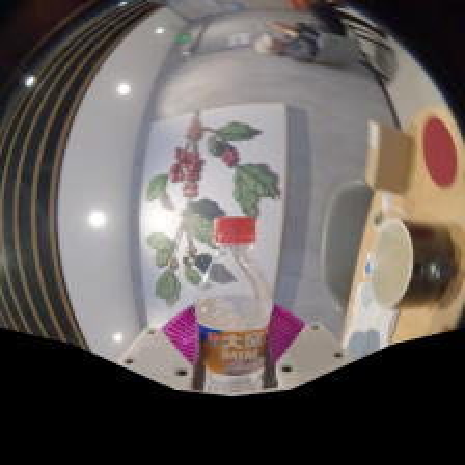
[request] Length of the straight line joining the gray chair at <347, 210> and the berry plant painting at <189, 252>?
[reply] 44.1 inches
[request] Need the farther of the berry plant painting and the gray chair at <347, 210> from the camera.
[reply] the berry plant painting
